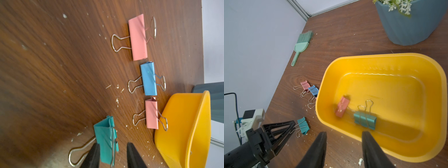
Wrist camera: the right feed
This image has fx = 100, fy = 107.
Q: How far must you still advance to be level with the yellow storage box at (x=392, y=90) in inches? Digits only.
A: 5.5
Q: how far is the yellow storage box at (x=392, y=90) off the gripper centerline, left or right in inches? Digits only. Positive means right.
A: 4.8
